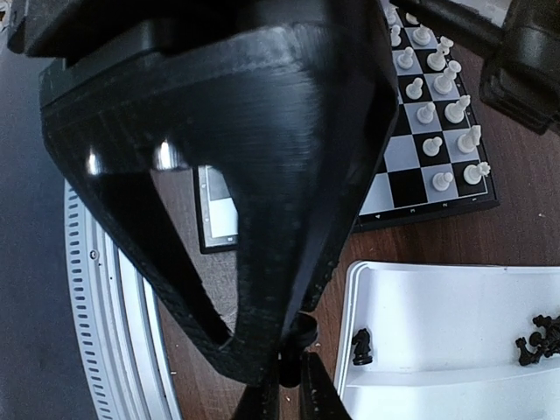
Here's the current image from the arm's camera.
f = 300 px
farther item, the surface at (416, 158) vs the surface at (39, 151) - the surface at (39, 151)
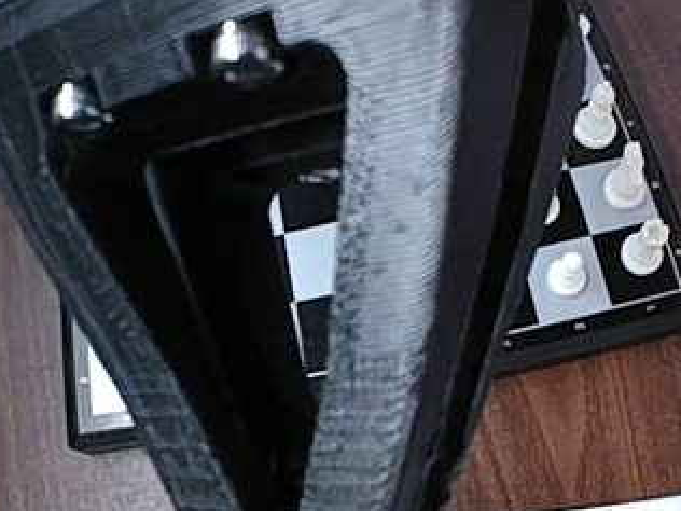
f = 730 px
farther item, the surface at (100, 481) vs the surface at (108, 16) - the surface at (100, 481)
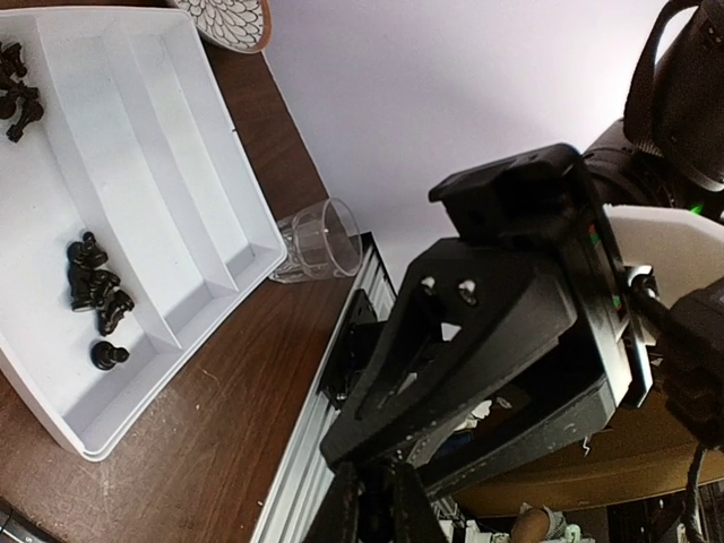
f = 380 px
farther item, the surface at (537, 390) vs the surface at (429, 164) - the surface at (429, 164)
